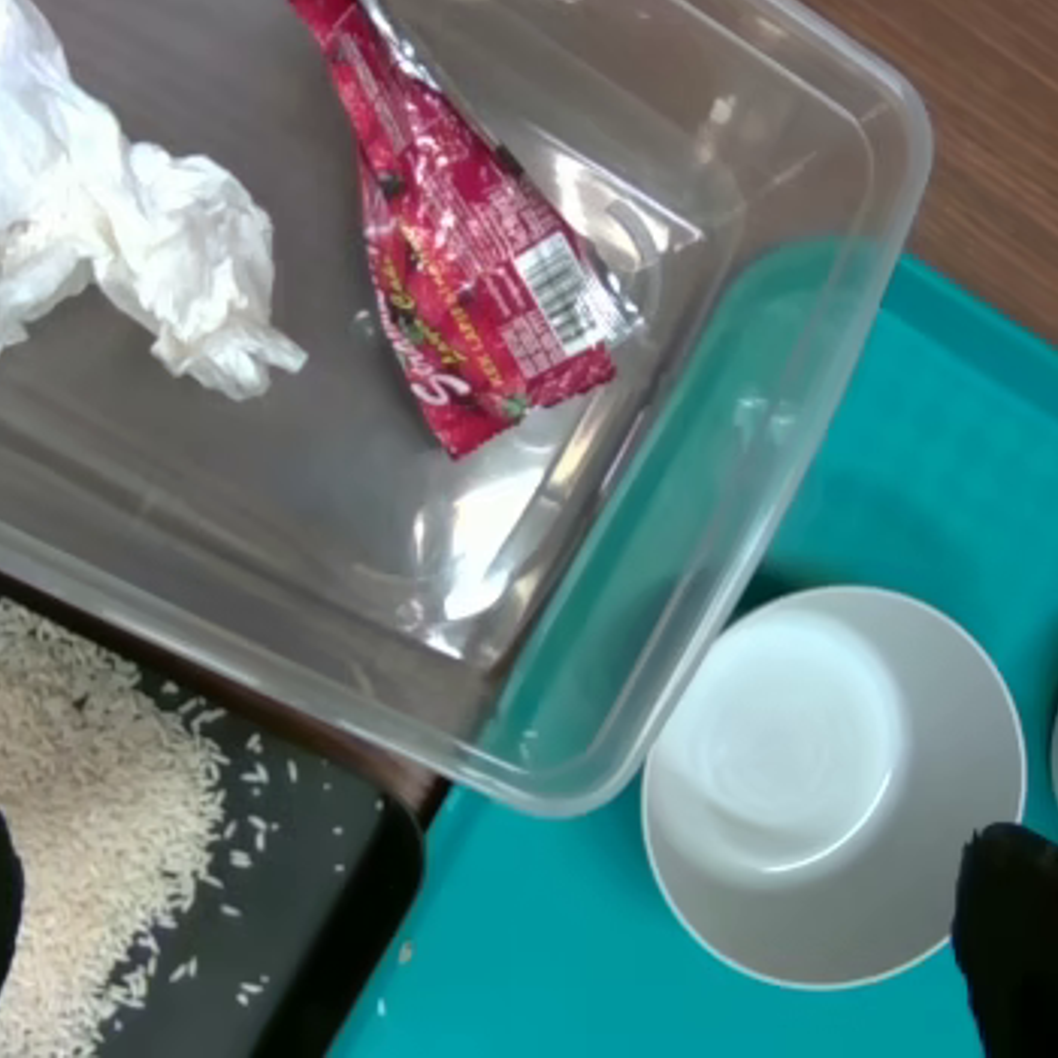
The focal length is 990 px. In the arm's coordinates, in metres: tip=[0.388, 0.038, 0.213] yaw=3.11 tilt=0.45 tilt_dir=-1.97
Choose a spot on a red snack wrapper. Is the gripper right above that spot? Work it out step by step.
Red snack wrapper: at (500, 306)
Where the gripper would land: (368, 596)
Error right in the image: about 0.035 m
Error up in the image: about 0.087 m
Image right, in the arm's axes = (cos(yaw), sin(yaw)) = (cos(3.11), sin(3.11)) = (-1.000, 0.032)
Image up, in the arm's axes = (-sin(yaw), cos(yaw)) = (-0.032, -1.000)
Move = error right * image right + error up * image up = 0.035 * (-1.000, 0.032) + 0.087 * (-0.032, -1.000) = (-0.038, -0.086) m
New position = tip + move = (0.388, 0.038) + (-0.038, -0.086) = (0.350, -0.048) m
Distance to move = sqrt((-0.038)^2 + (-0.086)^2) = 0.094 m
Lined up (within 0.02 m)? 0.094 >= 0.02, so no
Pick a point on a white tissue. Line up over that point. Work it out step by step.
White tissue: at (83, 210)
Where the gripper would land: (368, 596)
Error right in the image: about -0.073 m
Error up in the image: about 0.102 m
Image right, in the arm's axes = (cos(yaw), sin(yaw)) = (cos(3.11), sin(3.11)) = (-1.000, 0.032)
Image up, in the arm's axes = (-sin(yaw), cos(yaw)) = (-0.032, -1.000)
Move = error right * image right + error up * image up = -0.073 * (-1.000, 0.032) + 0.102 * (-0.032, -1.000) = (0.070, -0.104) m
New position = tip + move = (0.388, 0.038) + (0.070, -0.104) = (0.458, -0.066) m
Distance to move = sqrt(0.070^2 + (-0.104)^2) = 0.125 m
Lined up already (within 0.02 m)? 0.125 >= 0.02, so no
